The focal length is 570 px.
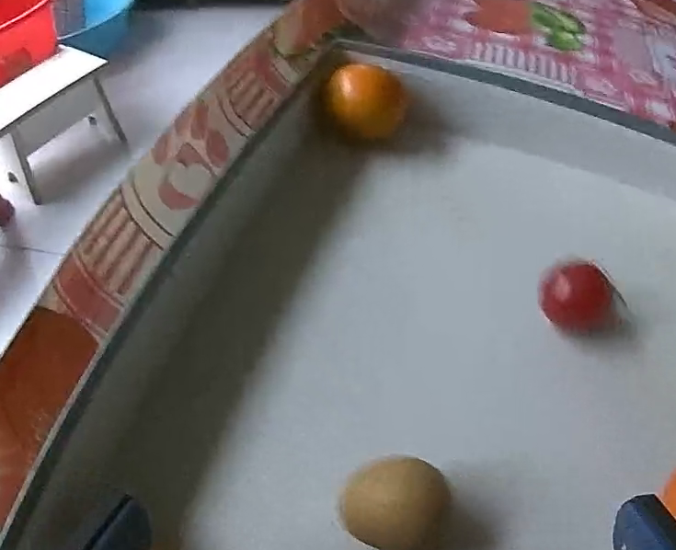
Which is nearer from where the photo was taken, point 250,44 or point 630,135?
point 630,135

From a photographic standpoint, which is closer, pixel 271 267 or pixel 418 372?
pixel 418 372

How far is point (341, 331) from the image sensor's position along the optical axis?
0.598ft

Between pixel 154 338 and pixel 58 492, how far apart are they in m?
0.05

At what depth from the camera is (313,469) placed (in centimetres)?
15.2

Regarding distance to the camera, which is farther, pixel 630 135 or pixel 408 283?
pixel 630 135

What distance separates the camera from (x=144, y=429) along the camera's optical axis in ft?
0.52

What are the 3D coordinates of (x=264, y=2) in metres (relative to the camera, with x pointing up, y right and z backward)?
(0.849, -0.238, -1.613)

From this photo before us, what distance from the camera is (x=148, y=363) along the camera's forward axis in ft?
0.52

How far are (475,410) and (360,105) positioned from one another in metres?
0.13

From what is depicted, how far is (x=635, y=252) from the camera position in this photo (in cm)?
20.9

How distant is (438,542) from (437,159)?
159 mm

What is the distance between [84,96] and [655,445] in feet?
3.98

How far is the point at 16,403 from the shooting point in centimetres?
14.2

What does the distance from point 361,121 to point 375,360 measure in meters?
0.10

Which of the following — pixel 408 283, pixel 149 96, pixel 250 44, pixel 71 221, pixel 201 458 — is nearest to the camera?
pixel 201 458

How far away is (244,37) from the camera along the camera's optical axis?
146.4 centimetres

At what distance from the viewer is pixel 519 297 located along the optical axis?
0.19 metres

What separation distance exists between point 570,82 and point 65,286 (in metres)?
0.28

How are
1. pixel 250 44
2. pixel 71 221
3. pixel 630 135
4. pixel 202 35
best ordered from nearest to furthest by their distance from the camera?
1. pixel 630 135
2. pixel 250 44
3. pixel 71 221
4. pixel 202 35

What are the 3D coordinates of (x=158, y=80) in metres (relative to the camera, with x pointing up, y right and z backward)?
(0.499, -0.457, -1.336)

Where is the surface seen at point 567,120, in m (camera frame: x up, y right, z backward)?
(0.070, 0.099, -0.228)

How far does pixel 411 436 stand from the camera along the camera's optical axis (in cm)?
15.9
